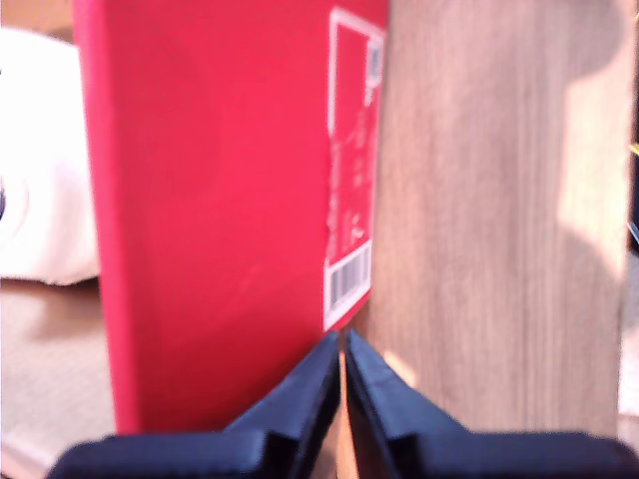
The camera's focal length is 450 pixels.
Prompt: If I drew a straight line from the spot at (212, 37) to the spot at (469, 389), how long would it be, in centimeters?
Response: 14.8

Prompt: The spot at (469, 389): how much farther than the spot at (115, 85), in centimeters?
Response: 10.7

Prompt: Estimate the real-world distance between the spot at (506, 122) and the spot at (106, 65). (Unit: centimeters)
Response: 12.4

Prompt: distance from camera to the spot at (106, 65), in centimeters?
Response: 6.2

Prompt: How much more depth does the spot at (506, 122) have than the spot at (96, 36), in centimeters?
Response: 8.7

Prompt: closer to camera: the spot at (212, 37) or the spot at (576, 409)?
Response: spot at (212, 37)

